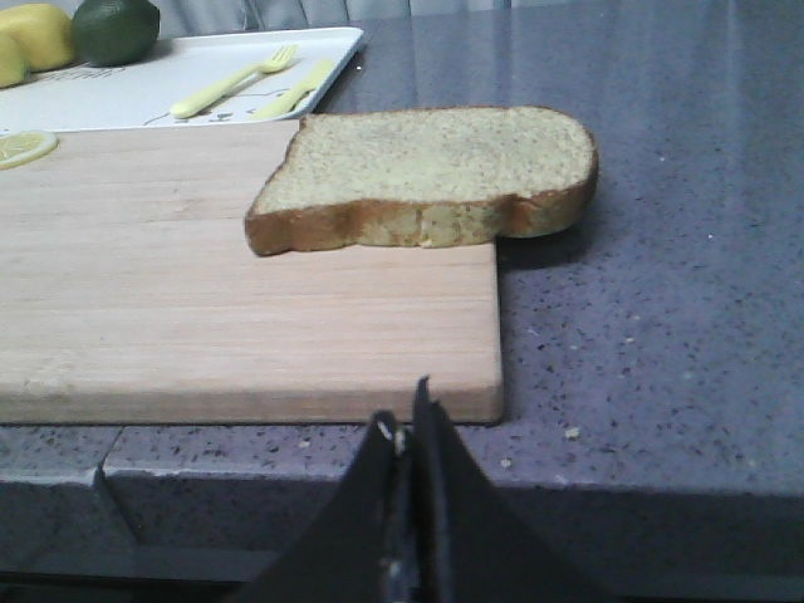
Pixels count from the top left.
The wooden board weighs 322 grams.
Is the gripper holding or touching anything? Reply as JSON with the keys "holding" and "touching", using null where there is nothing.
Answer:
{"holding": null, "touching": null}
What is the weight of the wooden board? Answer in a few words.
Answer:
322 grams
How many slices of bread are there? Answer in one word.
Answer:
One
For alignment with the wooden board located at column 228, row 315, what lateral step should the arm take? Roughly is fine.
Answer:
6 centimeters left, approximately.
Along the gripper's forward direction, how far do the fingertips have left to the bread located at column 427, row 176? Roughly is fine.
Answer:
About 17 centimeters, forward only.
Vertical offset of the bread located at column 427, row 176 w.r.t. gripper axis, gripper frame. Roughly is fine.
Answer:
Moving 2 centimeters up aligns it.
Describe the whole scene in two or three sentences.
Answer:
A slice of bread lies on a light wooden board, partly overhanging its right edge, on a dark speckled countertop. Behind the board is a white tray with pale yellow utensils on it, with a dark green avocado-like item and yellow items at the far left, and a lemon slice sits at the left edge. The dark gripper points in from the bottom of the view.
